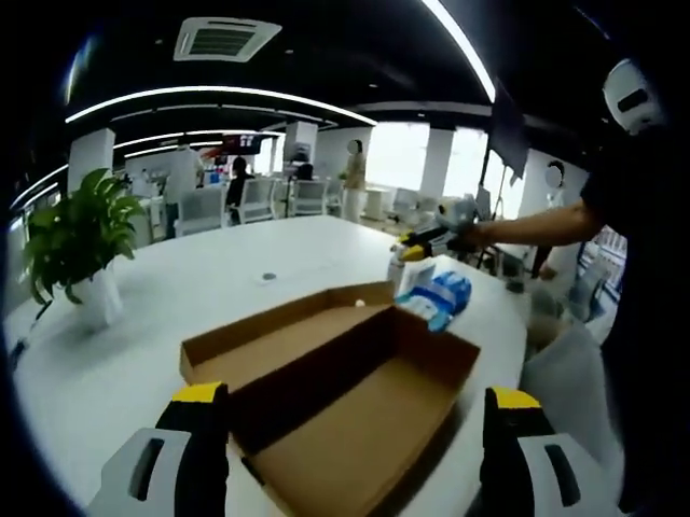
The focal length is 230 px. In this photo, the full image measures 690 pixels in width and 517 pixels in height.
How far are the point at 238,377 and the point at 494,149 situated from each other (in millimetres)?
1090

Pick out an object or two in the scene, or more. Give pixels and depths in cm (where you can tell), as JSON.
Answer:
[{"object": "white table", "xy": [194, 291], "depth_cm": 45.1}, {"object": "small clear bottle", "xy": [397, 269]}, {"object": "cardboard shoe box", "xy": [345, 399], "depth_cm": 28.4}, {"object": "potted plant", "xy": [76, 237]}]

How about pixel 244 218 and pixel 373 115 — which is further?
pixel 373 115

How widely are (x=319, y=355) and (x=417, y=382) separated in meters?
0.169

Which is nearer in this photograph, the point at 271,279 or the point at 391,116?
the point at 271,279

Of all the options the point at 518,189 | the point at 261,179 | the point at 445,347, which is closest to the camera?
the point at 445,347

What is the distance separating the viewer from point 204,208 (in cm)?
160.4

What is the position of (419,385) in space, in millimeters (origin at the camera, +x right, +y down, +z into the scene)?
(97, 158, 318)

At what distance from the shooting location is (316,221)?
116.6 cm

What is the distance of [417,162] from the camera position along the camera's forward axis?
4282 mm

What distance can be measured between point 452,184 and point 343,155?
9.426 ft

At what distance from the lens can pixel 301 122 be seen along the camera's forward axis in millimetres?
4561

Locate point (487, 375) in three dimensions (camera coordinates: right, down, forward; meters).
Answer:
(0.239, 0.169, 0.343)

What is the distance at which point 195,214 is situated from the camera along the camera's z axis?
157.2 centimetres

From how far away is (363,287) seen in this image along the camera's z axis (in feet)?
1.323

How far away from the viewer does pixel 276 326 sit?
1.220 ft

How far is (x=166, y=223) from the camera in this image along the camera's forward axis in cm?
179.8

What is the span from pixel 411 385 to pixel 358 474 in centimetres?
16.4
